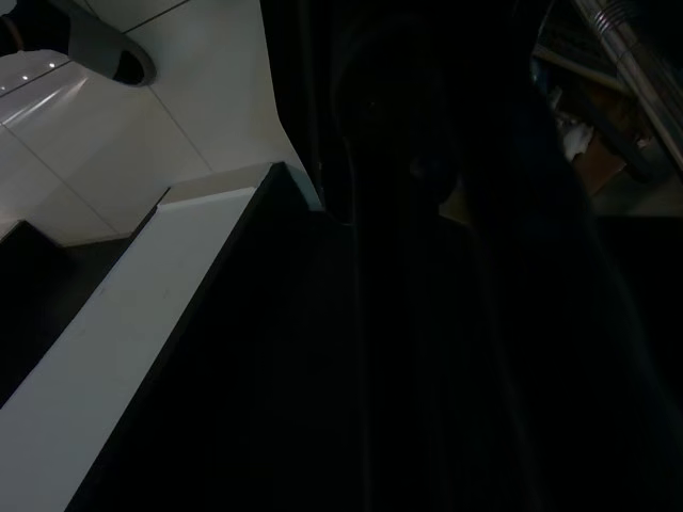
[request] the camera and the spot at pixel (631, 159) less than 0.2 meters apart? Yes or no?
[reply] No.
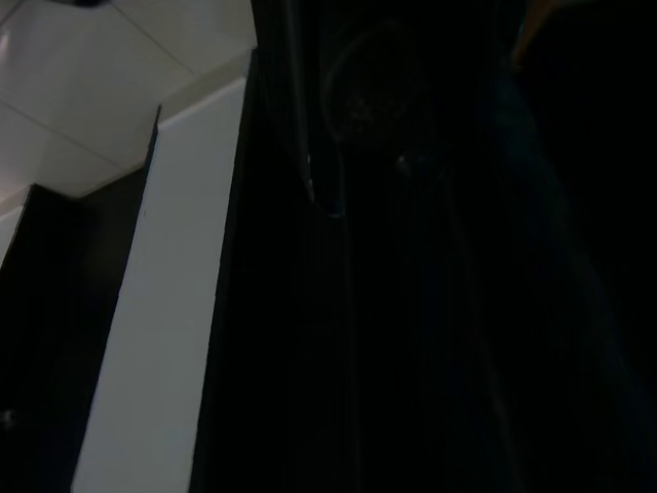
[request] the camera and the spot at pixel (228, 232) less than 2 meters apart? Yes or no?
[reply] Yes.
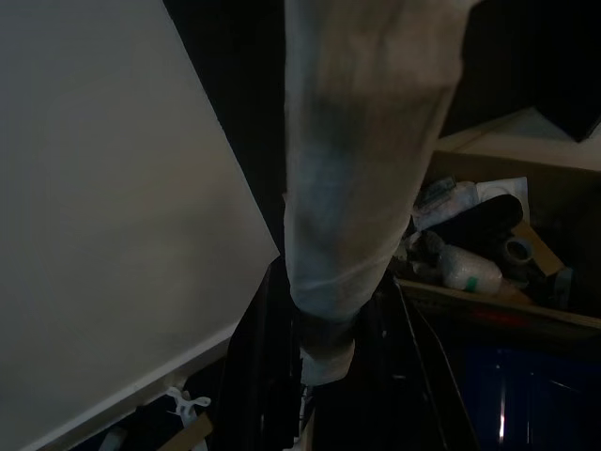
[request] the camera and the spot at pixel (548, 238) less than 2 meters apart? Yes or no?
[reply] Yes.
